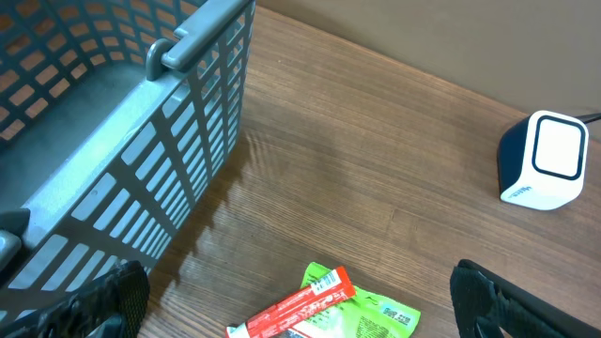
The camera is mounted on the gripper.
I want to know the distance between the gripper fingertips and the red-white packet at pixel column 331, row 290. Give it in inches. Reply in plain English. 10.4in away.
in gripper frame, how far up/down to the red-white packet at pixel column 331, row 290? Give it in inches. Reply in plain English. Go 7.7in down.
